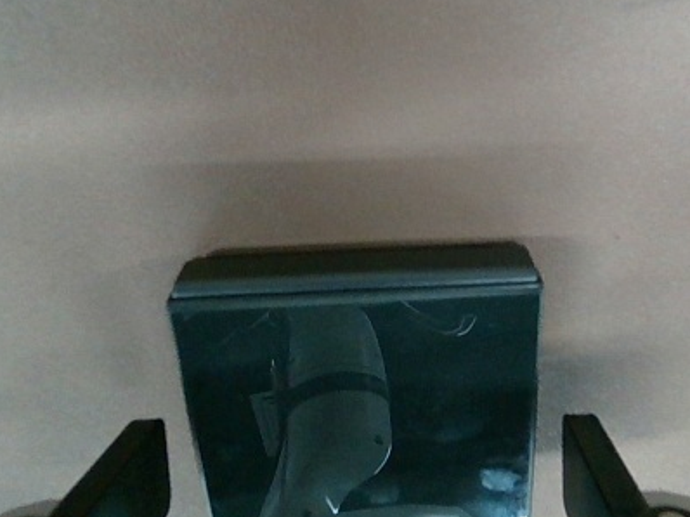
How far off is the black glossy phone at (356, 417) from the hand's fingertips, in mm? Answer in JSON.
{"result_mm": 31}
